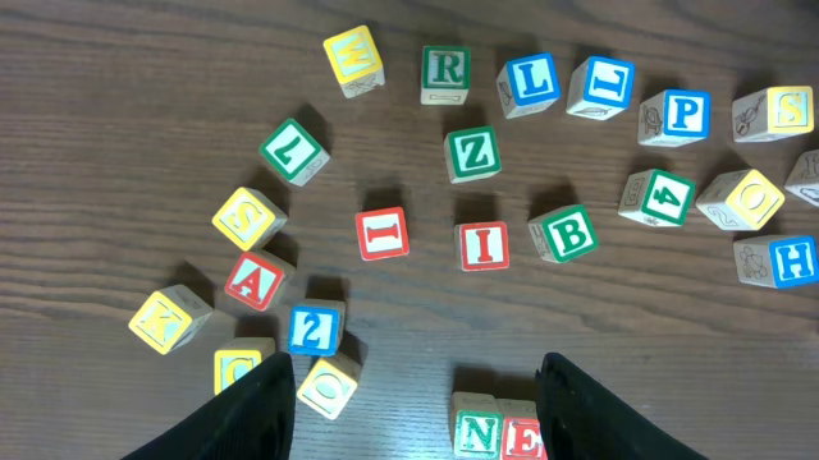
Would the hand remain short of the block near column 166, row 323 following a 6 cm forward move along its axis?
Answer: Yes
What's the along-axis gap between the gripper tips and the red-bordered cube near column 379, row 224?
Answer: 17 cm more.
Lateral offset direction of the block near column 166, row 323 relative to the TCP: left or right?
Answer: Pretty sure it's left.
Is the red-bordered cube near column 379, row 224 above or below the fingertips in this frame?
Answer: In the frame, the red-bordered cube near column 379, row 224 is above the fingertips.
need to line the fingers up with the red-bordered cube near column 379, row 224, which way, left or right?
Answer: The answer is left.
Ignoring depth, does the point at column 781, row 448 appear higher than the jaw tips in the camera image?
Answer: No.
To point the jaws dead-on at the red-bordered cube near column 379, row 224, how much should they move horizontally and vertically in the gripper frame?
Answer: Move the gripper 2 cm to the left and 4 cm down.
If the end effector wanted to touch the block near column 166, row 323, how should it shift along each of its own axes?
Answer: The TCP reaches the block near column 166, row 323 after a tool-frame translation of 15 cm to the left, 9 cm down and 14 cm forward.
